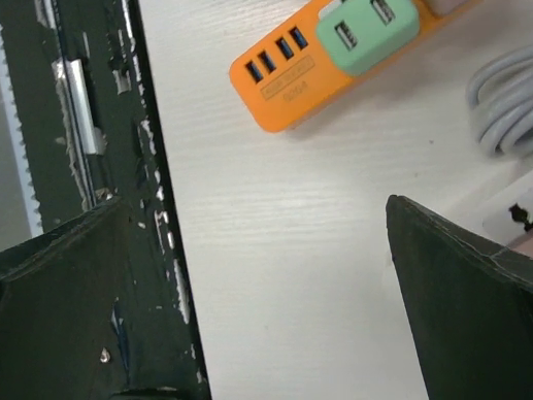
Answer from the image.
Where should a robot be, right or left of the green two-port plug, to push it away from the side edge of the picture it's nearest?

right

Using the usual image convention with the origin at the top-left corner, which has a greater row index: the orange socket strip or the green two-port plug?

the orange socket strip

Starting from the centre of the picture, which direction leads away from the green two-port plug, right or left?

left

